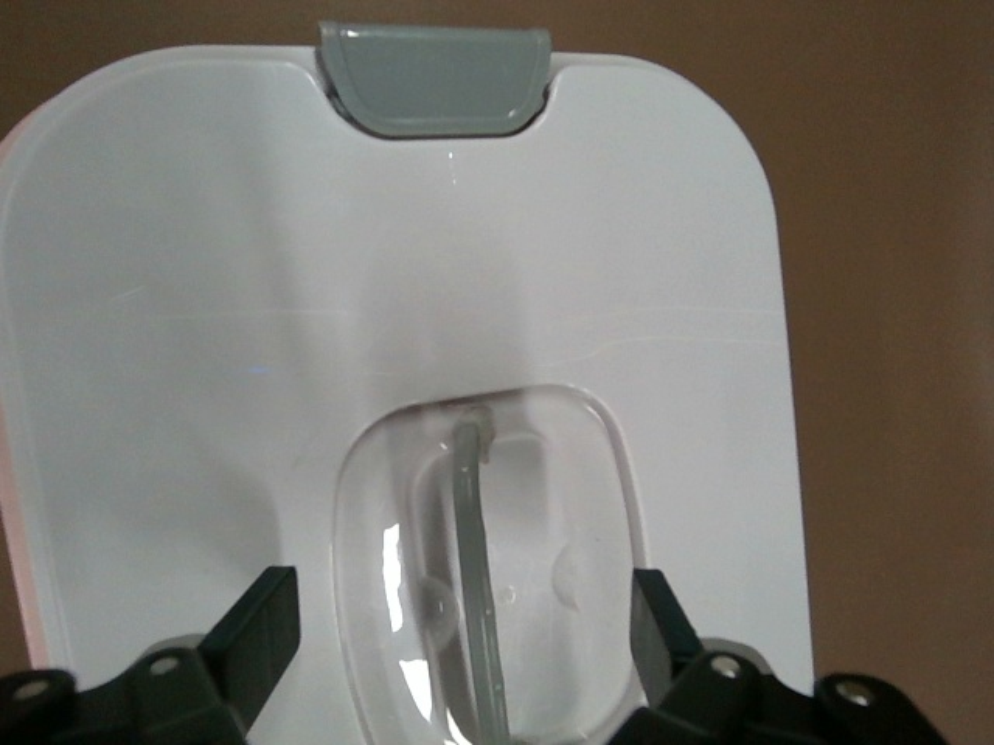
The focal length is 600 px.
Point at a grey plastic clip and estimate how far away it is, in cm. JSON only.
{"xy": [434, 78], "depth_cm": 16.2}
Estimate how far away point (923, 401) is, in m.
0.424
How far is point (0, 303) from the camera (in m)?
0.144
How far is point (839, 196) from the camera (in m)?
0.394
